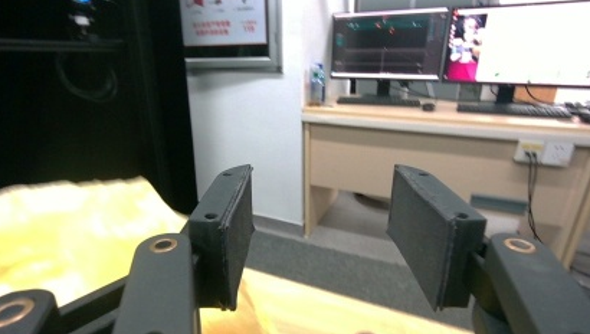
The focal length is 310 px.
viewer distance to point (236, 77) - 1.62 m.
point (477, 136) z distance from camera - 1.25 m.
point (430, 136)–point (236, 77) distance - 0.99 m.
